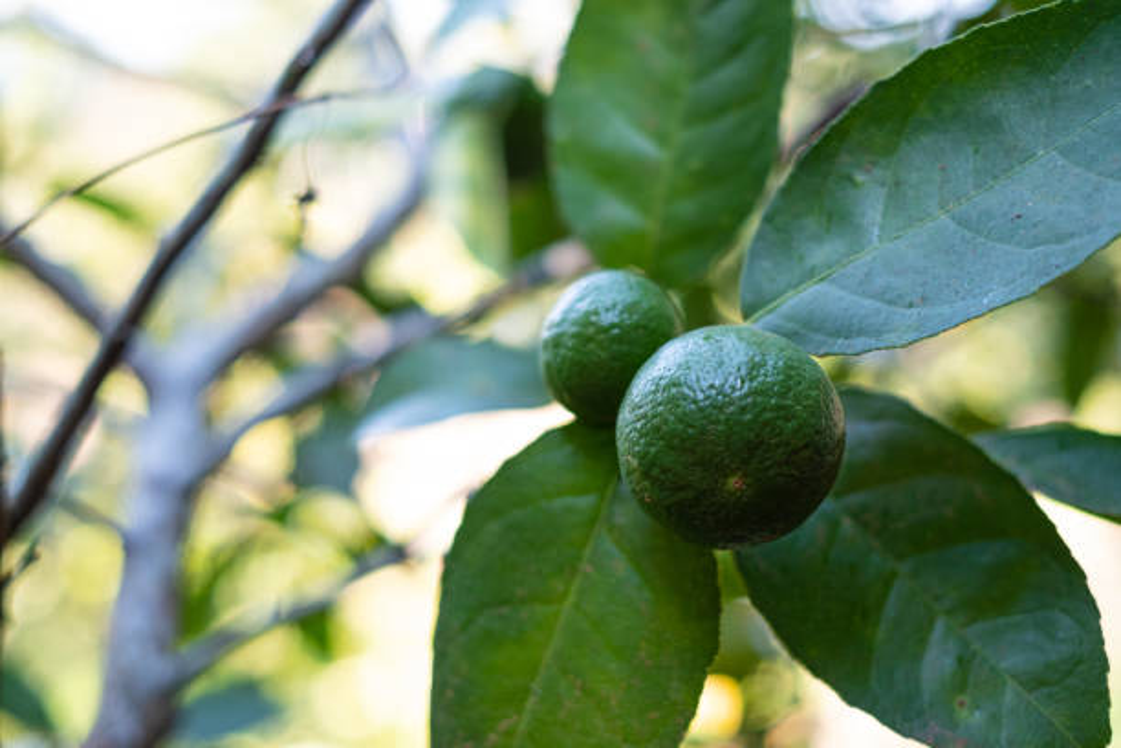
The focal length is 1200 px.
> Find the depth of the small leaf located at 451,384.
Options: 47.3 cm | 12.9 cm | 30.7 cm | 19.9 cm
30.7 cm
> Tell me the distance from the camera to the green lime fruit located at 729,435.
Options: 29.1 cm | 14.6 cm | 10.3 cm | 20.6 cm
20.6 cm
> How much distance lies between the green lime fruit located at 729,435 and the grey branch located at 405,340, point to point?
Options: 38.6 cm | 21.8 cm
21.8 cm
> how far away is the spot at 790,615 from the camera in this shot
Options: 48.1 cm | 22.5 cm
22.5 cm
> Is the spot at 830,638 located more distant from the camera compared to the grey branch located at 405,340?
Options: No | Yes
No
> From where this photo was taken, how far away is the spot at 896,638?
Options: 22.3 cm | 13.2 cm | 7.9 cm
22.3 cm
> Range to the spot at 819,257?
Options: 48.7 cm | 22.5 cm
22.5 cm
